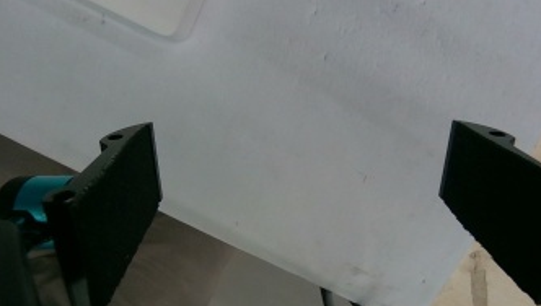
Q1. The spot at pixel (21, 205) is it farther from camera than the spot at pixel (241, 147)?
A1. no

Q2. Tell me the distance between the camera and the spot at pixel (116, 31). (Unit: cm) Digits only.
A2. 26.6

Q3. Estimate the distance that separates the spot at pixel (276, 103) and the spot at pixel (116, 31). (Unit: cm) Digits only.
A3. 13.5

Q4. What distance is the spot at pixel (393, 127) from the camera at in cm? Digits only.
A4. 27.1

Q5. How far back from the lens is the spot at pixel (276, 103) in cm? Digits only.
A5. 27.2

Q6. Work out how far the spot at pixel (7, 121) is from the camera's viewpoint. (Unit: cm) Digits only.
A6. 28.3

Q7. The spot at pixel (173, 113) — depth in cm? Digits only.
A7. 27.7

